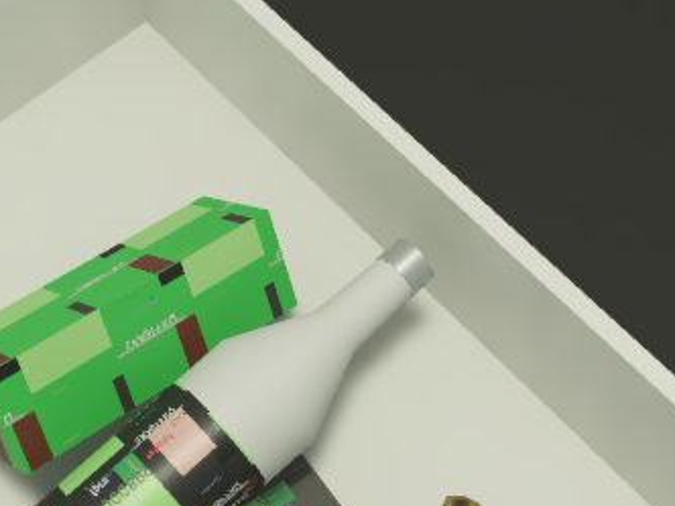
- Range to the box at (114, 330) (millimetres)? No need to be exact. Digits only.
= 781
- I want to know how far the point at (556, 490) is from the camera. Answer in millimetres. No need to be exact. Digits only.
= 854
- Of the point at (11, 51) and the bottle at (183, 466), which sits deeper in the scene?
= point at (11, 51)
- Please determine whether the point at (13, 297) is closer to the camera than the point at (21, 454).
= Nope
- How long would a straight line from the bottle at (183, 466) to the box at (114, 330) be (millimetres)? No need to be exact. Digits only.
= 88
- i need the depth for the point at (175, 358)
Answer in millimetres. No need to be exact. Digits only.
= 810
- Depth to the point at (633, 431), please. Answer in millimetres. No need to be exact. Digits only.
= 811
- At what distance from the camera does the point at (458, 401) appear (millimetres)? No need to be exact. Digits only.
= 879
